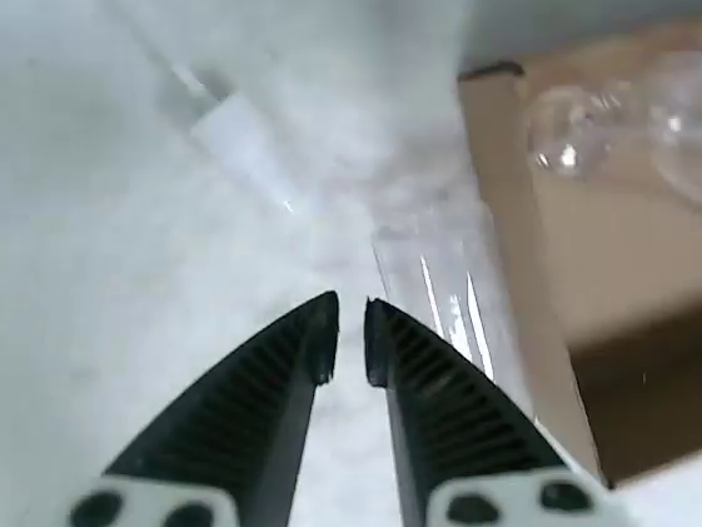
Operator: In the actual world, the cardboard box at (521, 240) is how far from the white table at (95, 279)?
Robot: Approximately 0.153 metres.
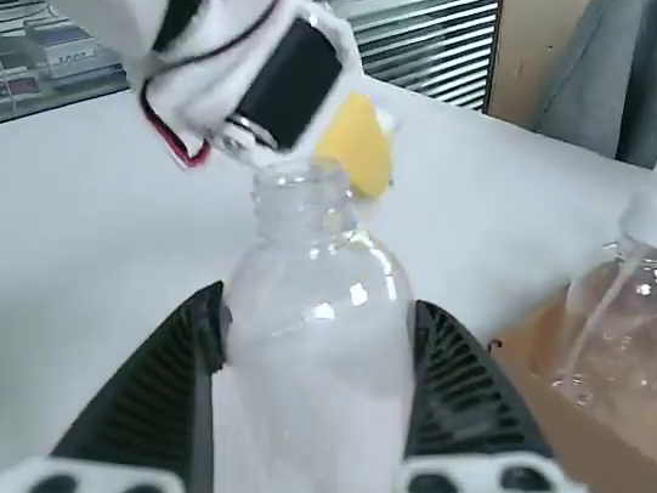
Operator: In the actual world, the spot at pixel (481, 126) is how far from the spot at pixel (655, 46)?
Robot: Approximately 0.171 metres.
